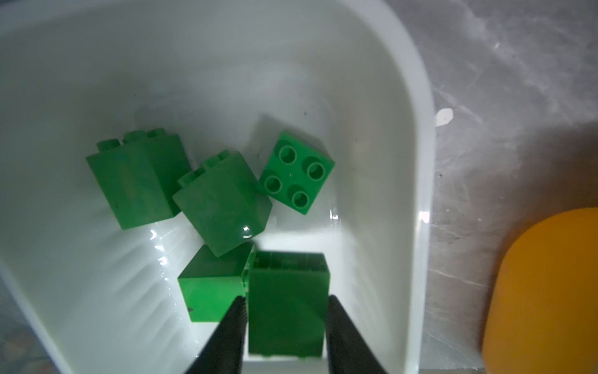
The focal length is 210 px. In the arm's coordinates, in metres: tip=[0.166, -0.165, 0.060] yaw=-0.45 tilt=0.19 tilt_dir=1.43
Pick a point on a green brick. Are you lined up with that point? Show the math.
Green brick: at (287, 278)
Where the gripper would land: (288, 308)
Error right in the image ≈ -0.001 m
Error up in the image ≈ 0.017 m
Image right, in the arm's axes = (cos(yaw), sin(yaw)) = (cos(-0.45), sin(-0.45)) = (0.900, -0.435)
Image up, in the arm's axes = (-sin(yaw), cos(yaw)) = (0.435, 0.900)
Move = error right · image right + error up · image up = -0.001 · (0.900, -0.435) + 0.017 · (0.435, 0.900) = (0.006, 0.016) m
Target = tip + move = (0.166, -0.165) + (0.006, 0.016) = (0.172, -0.149) m
Distance to move = √(0.006² + 0.016²) = 0.017 m
Lined up (within 0.02 m)? 0.017 < 0.02, so yes
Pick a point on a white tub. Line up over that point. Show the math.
White tub: at (418, 162)
Where the gripper would land: (288, 308)
Error right in the image ≈ 0.038 m
Error up in the image ≈ 0.065 m
Image right, in the arm's axes = (cos(yaw), sin(yaw)) = (cos(-0.45), sin(-0.45)) = (0.900, -0.435)
Image up, in the arm's axes = (-sin(yaw), cos(yaw)) = (0.435, 0.900)
Move = error right · image right + error up · image up = 0.038 · (0.900, -0.435) + 0.065 · (0.435, 0.900) = (0.062, 0.042) m
Target = tip + move = (0.166, -0.165) + (0.062, 0.042) = (0.228, -0.123) m
Distance to move = √(0.062² + 0.042²) = 0.075 m
Lined up already (within 0.02 m)? 0.075 ≥ 0.02, so no
